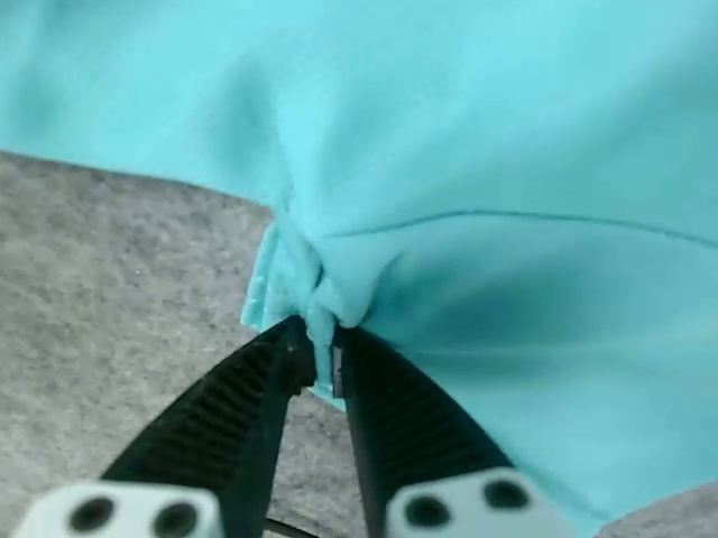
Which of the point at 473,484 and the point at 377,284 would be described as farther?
the point at 377,284

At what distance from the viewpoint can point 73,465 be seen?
16.8 cm

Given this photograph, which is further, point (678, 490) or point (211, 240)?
point (678, 490)

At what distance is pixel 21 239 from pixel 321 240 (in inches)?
2.72

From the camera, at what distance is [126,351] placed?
135mm

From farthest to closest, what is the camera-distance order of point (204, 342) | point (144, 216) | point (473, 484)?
point (204, 342) → point (144, 216) → point (473, 484)

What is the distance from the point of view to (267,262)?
114 mm

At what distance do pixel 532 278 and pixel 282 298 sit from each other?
0.058m

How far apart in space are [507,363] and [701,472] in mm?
67

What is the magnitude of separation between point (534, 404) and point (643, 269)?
0.153ft

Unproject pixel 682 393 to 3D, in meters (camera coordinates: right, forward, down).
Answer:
(0.084, 0.129, 0.033)

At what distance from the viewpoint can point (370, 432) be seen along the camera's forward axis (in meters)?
0.092

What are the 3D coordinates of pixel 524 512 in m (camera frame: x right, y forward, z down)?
(0.025, 0.073, 0.036)

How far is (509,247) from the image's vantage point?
0.111m

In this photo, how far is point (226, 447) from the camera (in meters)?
0.087

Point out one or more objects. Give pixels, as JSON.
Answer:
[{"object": "teal shirt", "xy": [505, 133]}]

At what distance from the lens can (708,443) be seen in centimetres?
13.6

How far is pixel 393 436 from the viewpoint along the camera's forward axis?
90mm
